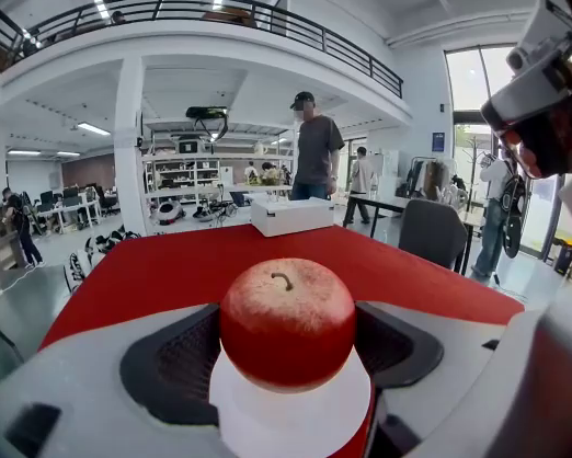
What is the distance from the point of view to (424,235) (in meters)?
0.86

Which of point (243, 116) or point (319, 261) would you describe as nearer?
point (319, 261)

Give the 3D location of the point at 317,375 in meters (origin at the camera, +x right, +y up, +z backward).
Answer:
(0.012, -0.059, -0.054)

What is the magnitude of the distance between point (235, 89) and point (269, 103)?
0.97 metres

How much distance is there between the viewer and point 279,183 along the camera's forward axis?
7.567 ft

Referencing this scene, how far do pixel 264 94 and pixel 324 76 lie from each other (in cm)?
145.9

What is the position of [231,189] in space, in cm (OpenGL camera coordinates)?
(-67.7, 49.7, -197.1)

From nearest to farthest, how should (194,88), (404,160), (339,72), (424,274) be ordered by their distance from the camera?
(424,274)
(339,72)
(194,88)
(404,160)

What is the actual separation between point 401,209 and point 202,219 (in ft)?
6.70

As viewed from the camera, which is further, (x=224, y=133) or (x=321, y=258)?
(x=224, y=133)

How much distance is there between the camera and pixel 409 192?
332.0cm

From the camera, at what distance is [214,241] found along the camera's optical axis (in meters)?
0.42

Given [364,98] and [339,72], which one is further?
[364,98]

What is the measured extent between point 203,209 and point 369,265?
6.706ft

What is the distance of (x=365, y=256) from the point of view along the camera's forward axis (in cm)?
35.6

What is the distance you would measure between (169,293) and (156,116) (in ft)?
16.72

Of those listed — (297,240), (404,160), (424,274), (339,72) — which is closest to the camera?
(424,274)

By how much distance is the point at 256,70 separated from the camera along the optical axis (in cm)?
168.0

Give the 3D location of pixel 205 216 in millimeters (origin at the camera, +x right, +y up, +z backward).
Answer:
(-982, 150, -1899)

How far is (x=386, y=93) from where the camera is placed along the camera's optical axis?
2467 mm

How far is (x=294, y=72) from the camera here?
1739mm

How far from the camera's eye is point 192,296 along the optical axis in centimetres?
22.6

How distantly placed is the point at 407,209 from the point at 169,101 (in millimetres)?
4467
